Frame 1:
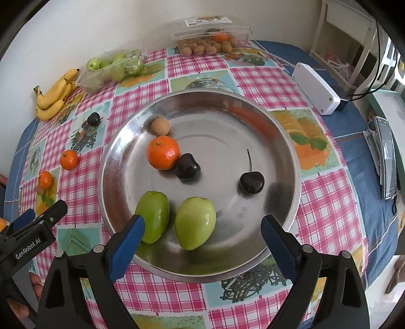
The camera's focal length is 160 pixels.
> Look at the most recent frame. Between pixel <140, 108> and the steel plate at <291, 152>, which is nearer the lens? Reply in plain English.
Going with the steel plate at <291, 152>.
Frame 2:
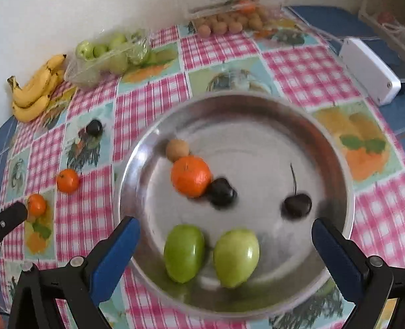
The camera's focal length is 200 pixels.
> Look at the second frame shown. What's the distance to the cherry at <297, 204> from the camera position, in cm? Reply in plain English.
It's roughly 16.9 centimetres from the lens.
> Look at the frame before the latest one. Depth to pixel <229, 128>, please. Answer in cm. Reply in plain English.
Looks like 20.6 centimetres.
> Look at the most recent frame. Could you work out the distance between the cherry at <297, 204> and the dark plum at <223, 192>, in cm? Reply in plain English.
Somewhere around 7.0 centimetres.
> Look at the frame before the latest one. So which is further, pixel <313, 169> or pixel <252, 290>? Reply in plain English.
Pixel <313, 169> is further away.
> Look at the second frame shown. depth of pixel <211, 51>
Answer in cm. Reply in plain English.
Pixel <211, 51> sits about 30.4 centimetres away.
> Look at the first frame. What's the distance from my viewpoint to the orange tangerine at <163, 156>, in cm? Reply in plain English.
The orange tangerine at <163, 156> sits about 16.7 centimetres away.
